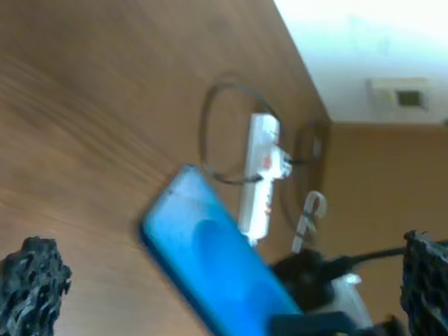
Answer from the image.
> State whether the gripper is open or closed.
Open
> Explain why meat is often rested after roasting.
Resting lets the juices settle, so less runs out when the meat is cut.
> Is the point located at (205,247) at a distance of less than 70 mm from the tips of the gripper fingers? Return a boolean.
false
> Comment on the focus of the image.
Blurry overall
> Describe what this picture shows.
A blue rounded rectangular object lies on a brown wood-look surface near a white power strip and dark cables, with dark textured gripper fingers at the lower edges.
